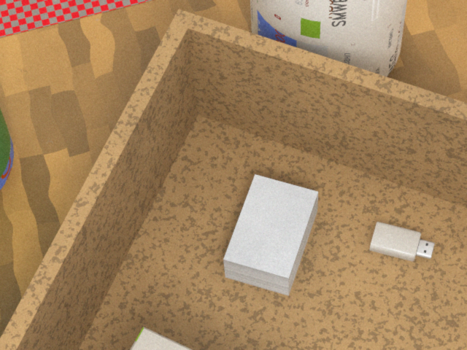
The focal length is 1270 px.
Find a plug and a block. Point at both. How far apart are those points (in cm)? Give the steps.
Plug: pixel (400, 242), depth ≈ 57.2 cm
Block: pixel (271, 235), depth ≈ 56.2 cm
Difference in the image plane ≈ 5.8 cm
Depth difference = 57.2 - 56.2 = 1.0 cm
Distance = √(difference in the image plane² + depth difference²) = √(5.8² + 1.0²) = 5.9 cm
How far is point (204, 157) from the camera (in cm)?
60.4
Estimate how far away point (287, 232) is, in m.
0.56
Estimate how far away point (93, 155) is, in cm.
61.1
